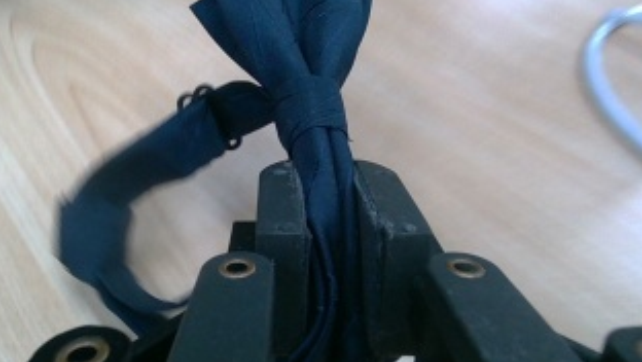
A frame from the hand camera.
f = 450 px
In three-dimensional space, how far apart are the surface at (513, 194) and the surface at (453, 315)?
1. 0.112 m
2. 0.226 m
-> 1
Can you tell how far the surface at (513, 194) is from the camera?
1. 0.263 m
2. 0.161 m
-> 2
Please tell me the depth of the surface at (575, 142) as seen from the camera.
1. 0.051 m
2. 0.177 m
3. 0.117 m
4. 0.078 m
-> 2
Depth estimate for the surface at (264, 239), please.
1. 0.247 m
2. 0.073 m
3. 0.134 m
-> 2
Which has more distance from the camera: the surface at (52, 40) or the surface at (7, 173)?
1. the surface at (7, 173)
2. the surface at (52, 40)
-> 2
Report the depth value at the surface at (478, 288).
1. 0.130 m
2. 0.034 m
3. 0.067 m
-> 3
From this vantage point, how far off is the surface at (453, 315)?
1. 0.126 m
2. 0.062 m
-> 2
